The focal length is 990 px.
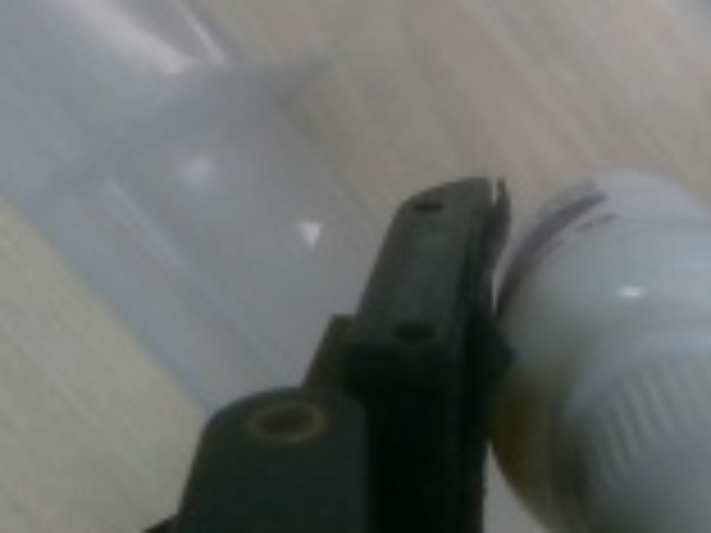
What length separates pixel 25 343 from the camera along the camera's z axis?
9.26 inches

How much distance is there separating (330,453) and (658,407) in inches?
0.94

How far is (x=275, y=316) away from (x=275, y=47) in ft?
0.193

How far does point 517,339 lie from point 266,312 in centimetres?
14.4

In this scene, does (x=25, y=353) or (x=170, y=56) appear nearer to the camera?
(x=170, y=56)

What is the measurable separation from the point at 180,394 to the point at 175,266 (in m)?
0.030

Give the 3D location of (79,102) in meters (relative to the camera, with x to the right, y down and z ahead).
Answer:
(-0.056, -0.035, 0.219)

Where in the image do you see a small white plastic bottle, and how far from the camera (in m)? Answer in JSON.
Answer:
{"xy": [667, 421], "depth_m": 0.070}

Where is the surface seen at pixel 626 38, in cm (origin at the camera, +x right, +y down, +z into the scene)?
(5.7, -4.8, 20.1)

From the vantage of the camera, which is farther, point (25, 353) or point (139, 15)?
point (25, 353)

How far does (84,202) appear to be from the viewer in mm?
225

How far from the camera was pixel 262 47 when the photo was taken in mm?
211

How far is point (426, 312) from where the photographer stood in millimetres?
82

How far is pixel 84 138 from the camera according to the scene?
0.725 ft

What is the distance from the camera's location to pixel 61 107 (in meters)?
0.220

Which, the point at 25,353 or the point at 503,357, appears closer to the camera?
the point at 503,357

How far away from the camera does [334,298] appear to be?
224 millimetres

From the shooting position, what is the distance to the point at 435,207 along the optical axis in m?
0.112
